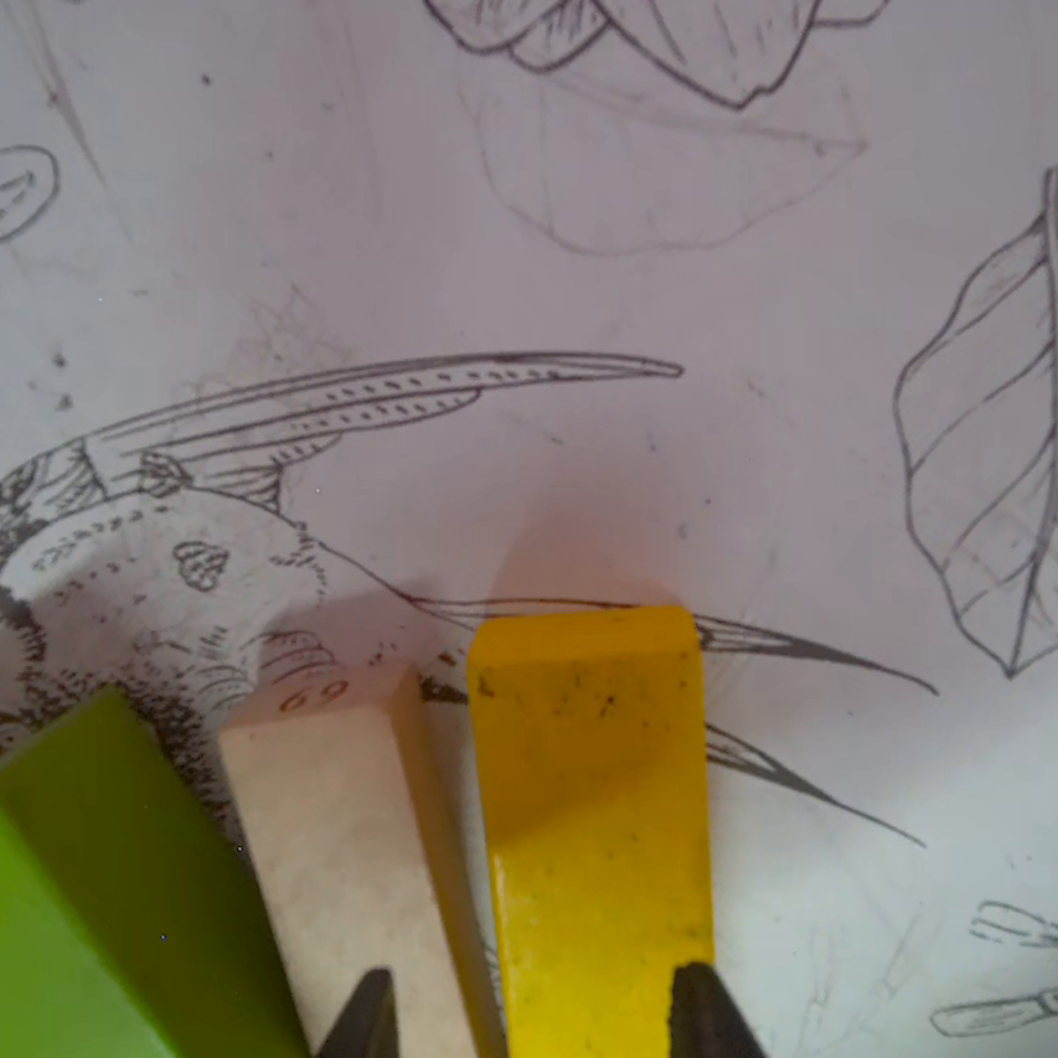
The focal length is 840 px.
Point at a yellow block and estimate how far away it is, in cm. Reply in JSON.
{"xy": [583, 684], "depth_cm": 10.4}
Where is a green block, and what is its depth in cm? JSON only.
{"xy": [53, 915], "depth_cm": 10.2}
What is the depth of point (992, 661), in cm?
11.6
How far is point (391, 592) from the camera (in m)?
0.120
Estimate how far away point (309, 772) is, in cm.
11.1
